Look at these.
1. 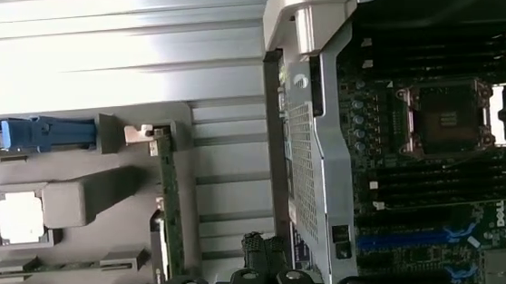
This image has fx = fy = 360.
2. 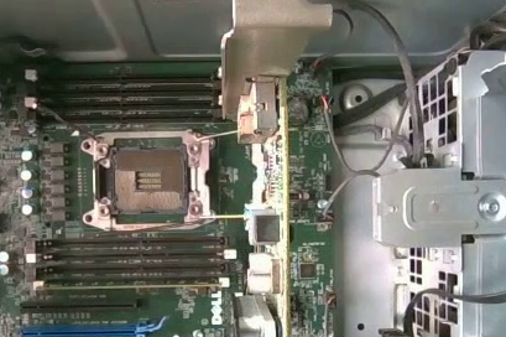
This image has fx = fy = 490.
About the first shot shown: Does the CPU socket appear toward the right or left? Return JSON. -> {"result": "right"}
